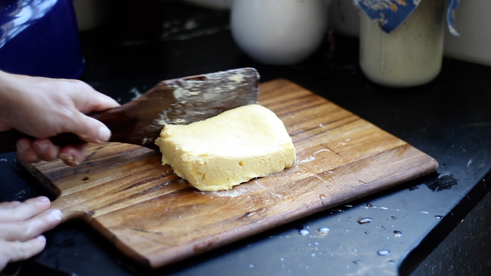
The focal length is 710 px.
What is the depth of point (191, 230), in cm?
58.1
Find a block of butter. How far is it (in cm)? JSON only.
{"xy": [227, 148], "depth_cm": 65.0}
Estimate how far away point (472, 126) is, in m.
0.75
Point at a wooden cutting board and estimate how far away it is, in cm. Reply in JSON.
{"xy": [243, 209], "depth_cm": 60.6}
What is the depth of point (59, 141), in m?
0.64
